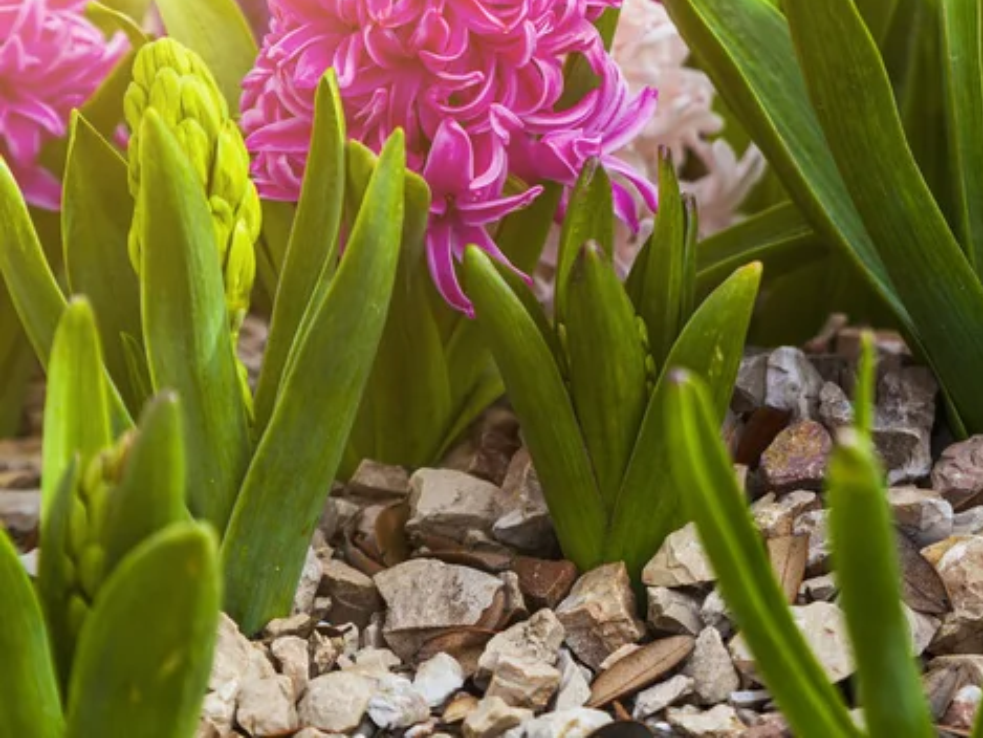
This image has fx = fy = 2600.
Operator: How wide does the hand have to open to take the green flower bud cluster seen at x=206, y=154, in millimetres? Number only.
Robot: 26
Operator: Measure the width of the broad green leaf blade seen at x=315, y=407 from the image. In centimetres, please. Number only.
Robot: 1.7
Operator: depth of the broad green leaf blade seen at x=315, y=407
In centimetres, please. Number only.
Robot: 56.1
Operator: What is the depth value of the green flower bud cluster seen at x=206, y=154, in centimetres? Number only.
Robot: 55.5
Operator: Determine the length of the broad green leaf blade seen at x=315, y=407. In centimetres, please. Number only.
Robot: 11.2
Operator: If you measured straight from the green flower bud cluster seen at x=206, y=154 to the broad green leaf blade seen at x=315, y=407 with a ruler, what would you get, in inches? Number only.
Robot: 2.3
